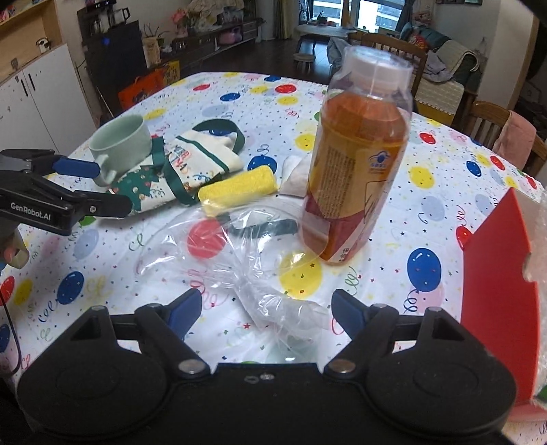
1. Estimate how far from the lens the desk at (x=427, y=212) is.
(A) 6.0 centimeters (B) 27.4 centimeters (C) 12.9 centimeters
(B)
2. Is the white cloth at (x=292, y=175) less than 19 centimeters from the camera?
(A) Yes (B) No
(B)
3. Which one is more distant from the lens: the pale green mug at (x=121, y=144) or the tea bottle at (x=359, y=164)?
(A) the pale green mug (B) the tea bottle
(A)
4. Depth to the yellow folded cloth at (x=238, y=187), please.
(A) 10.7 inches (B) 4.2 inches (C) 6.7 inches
(A)
